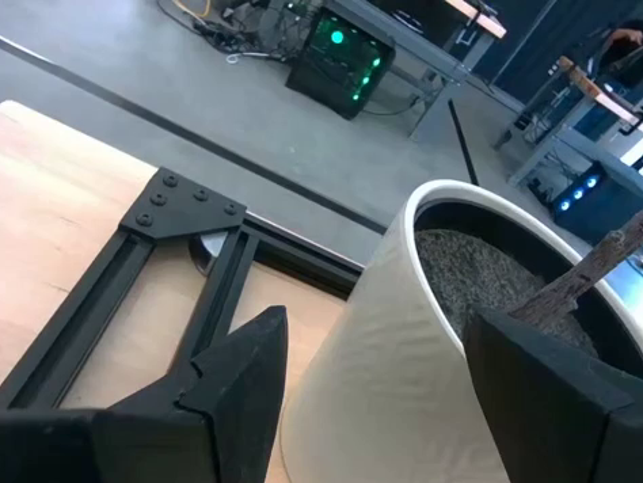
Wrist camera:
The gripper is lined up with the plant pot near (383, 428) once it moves 6 millimeters to the right and 51 millimeters down.
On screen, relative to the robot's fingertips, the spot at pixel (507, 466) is lower.
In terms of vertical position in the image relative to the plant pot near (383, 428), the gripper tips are further up.
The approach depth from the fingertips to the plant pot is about 21 millimeters.
